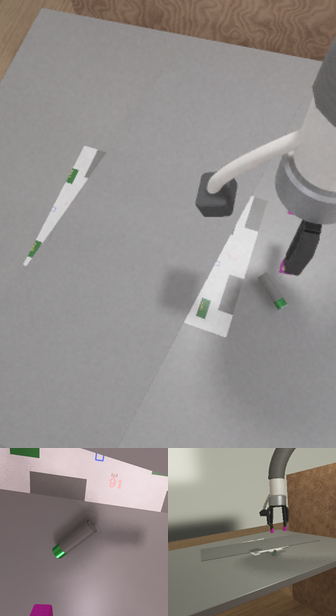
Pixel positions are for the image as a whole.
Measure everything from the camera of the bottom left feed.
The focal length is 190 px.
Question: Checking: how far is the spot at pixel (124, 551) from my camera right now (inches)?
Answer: 7.8 inches.

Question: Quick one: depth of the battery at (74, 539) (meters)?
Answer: 0.183 meters.

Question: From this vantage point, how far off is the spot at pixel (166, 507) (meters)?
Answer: 0.172 meters.

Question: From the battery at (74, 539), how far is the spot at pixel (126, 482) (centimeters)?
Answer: 7.2 centimeters.

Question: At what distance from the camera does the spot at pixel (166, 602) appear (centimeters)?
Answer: 22.1 centimeters.

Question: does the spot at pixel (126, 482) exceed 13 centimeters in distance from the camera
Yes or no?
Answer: Yes.

